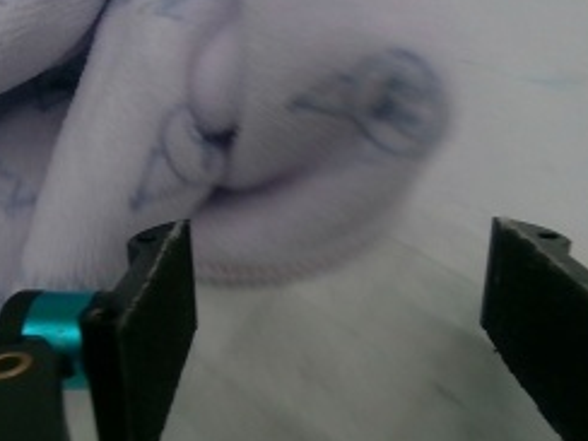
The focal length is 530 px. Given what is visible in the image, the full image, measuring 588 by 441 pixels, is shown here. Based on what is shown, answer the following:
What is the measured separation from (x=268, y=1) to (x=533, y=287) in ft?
0.21

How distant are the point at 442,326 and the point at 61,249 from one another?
0.248ft

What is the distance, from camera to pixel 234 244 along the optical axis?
12.1cm

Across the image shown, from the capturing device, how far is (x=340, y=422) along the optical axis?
0.10 metres

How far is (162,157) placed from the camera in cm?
10.0

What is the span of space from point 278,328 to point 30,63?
73mm

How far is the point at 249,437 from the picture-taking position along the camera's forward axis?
10.2cm

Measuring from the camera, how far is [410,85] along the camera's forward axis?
0.304 feet

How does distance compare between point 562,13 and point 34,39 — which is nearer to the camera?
point 34,39

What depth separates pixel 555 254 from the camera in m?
0.08

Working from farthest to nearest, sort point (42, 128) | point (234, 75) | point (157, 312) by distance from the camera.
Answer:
1. point (42, 128)
2. point (234, 75)
3. point (157, 312)

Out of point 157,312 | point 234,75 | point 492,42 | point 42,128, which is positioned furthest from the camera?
point 492,42

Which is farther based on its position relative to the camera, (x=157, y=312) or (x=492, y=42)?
(x=492, y=42)

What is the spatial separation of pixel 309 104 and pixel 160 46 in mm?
29

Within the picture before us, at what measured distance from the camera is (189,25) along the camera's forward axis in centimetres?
9.7

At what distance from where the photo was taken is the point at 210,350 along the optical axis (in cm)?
11.3

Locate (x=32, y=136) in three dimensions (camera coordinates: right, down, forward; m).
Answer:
(-0.060, -0.019, 0.120)

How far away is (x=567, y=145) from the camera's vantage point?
129 mm

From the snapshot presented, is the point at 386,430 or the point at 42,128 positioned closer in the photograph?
the point at 386,430

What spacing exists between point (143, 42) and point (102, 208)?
0.105ft

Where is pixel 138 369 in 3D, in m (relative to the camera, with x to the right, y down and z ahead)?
(-0.021, 0.020, 0.068)

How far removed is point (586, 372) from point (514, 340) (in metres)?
0.02

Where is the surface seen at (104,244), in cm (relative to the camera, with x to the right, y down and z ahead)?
(-3.3, 0.4, 9.1)
